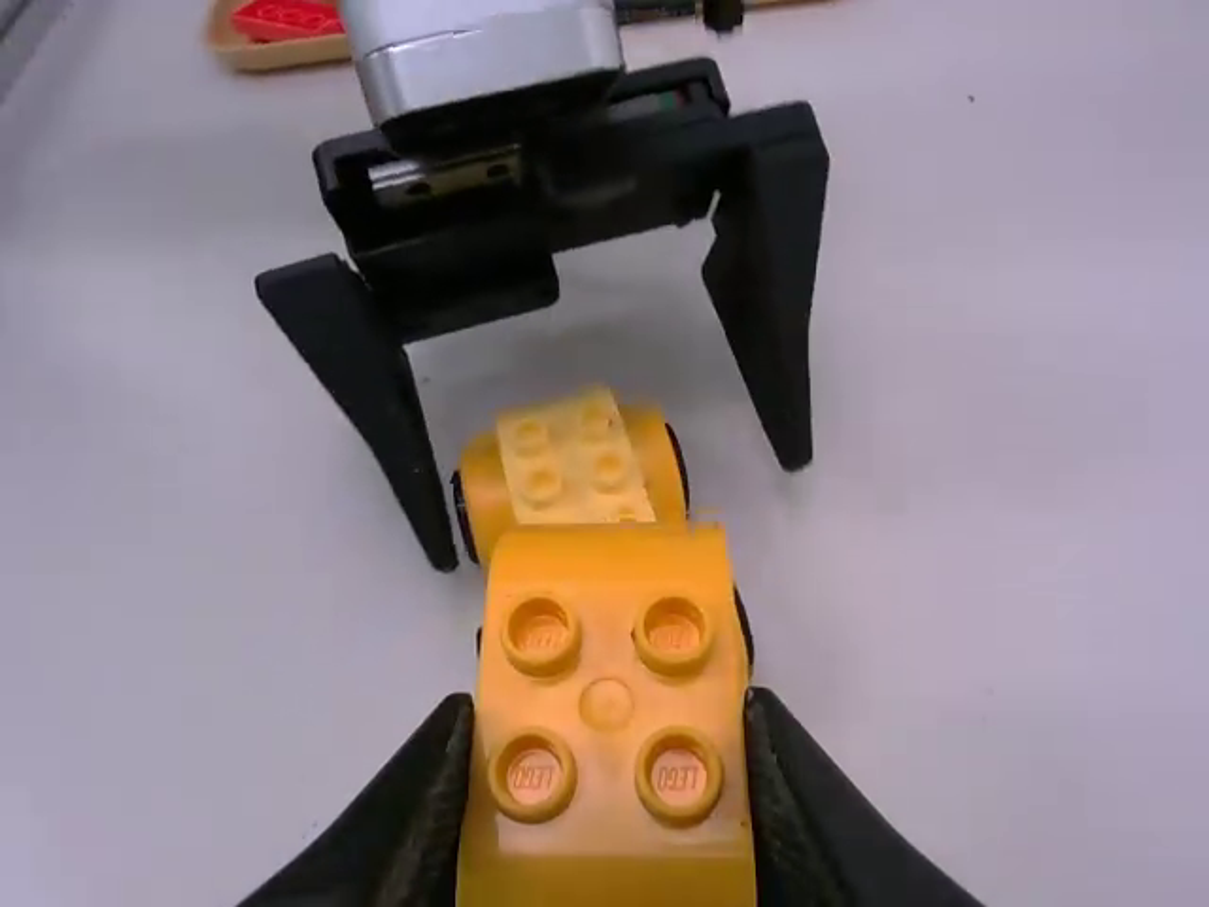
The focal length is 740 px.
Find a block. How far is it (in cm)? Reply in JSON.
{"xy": [607, 764], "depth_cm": 8.5}
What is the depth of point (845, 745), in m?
0.17
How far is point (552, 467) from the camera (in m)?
0.18
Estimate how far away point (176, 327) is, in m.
0.28
